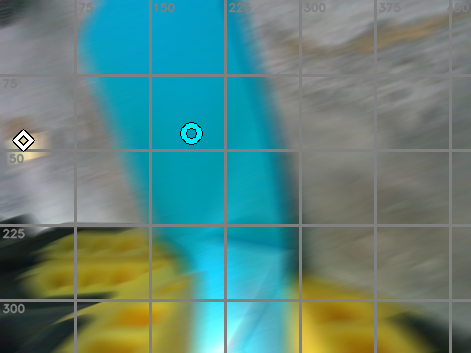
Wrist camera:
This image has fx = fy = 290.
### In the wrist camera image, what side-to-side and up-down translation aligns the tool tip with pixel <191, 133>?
left by 1.7 cm, up by 4.1 cm

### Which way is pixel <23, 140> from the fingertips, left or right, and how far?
left by 27.2 cm

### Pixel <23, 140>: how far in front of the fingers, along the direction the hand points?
27.9 cm

